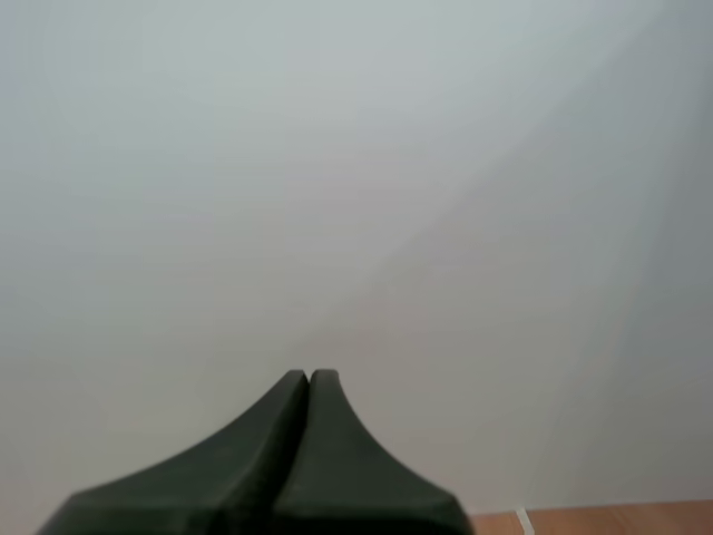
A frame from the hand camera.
estimated depth of the surface at (80, 36):
17.8 inches
estimated depth of the surface at (661, 387):
19.9 inches
estimated depth of the surface at (630, 360):
19.7 inches
estimated depth of the surface at (656, 484):
20.7 inches
estimated depth of the surface at (57, 240):
19.5 inches
estimated depth of the surface at (404, 173):
18.5 inches
distance camera to the surface at (223, 22):
17.6 inches
Euclidean distance the surface at (223, 22) to the surface at (656, 484):
28.8 inches
